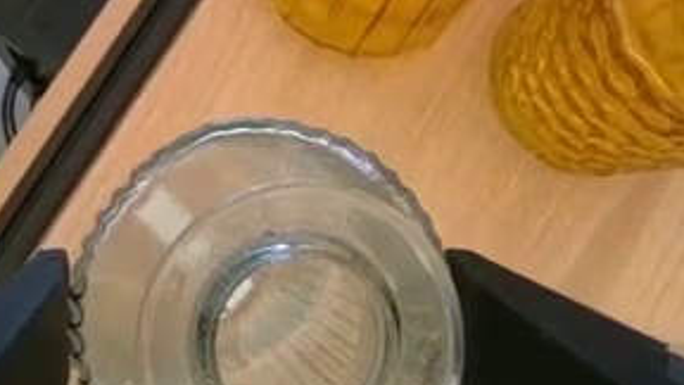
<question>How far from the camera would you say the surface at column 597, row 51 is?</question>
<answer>approx. 18.6 cm</answer>
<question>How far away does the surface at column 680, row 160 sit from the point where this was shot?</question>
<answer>approx. 20.1 cm</answer>
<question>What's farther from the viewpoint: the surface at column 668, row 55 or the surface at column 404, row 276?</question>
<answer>the surface at column 668, row 55</answer>
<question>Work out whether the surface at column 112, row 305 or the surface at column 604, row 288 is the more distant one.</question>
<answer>the surface at column 604, row 288</answer>
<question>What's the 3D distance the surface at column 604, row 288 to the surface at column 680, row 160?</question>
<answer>approx. 5.5 cm</answer>
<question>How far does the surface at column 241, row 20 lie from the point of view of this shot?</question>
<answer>approx. 22.7 cm</answer>
